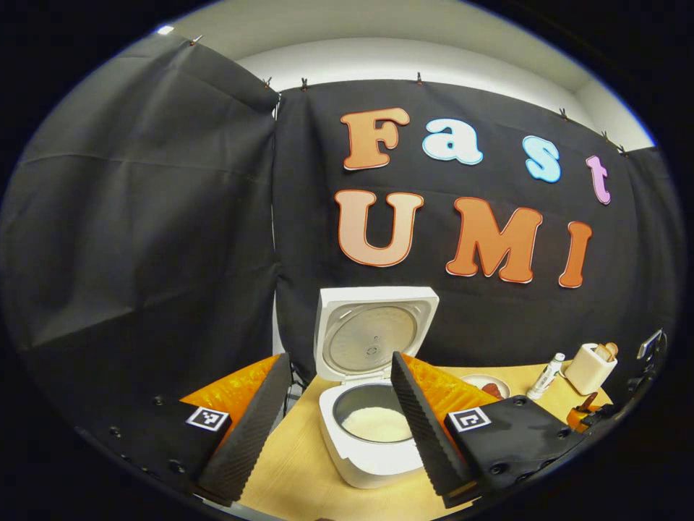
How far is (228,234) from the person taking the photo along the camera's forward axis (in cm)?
69.1

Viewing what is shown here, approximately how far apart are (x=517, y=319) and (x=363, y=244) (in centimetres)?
71.4

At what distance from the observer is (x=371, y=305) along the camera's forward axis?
1.257ft

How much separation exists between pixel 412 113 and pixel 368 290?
820 mm

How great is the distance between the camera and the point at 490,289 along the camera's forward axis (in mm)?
729

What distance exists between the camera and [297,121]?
842mm

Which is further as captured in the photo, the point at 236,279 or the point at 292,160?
the point at 292,160

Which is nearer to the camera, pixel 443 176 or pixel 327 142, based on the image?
pixel 443 176

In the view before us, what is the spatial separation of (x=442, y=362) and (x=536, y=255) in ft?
2.015

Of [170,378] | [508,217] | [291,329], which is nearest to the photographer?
[170,378]

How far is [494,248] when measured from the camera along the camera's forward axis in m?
0.702

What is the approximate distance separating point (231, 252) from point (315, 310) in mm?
463

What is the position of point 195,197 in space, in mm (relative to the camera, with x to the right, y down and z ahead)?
(-437, -208, 543)

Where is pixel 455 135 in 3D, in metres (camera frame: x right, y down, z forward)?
(0.415, -0.537, 0.686)

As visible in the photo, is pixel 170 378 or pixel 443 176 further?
pixel 443 176

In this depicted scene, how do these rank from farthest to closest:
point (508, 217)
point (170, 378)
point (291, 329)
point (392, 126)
point (291, 329)
point (392, 126)
point (508, 217)
point (170, 378)

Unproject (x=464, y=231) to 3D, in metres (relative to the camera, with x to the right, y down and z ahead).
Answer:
(0.411, -0.117, 0.728)

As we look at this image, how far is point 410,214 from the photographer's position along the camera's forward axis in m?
0.780

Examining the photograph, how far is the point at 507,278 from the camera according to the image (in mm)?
702

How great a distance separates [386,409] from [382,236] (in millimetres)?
637

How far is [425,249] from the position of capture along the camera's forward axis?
2.580 ft

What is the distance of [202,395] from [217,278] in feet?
2.193

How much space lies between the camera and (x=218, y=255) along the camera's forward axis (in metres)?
0.655
